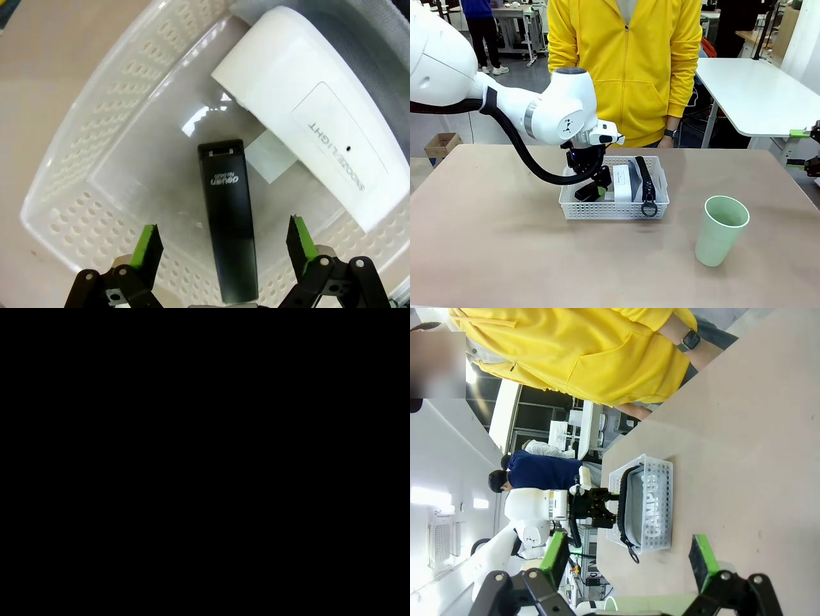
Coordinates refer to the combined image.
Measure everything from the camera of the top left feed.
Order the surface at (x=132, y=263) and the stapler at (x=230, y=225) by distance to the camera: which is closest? the surface at (x=132, y=263)
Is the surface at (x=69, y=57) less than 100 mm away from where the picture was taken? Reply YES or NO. NO
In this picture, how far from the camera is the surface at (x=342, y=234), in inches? about 6.7 in
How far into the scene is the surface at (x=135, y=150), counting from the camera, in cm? about 17.6 cm
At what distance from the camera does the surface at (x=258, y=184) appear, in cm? about 18.2 cm
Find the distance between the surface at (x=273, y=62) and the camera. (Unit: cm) about 8.7 cm
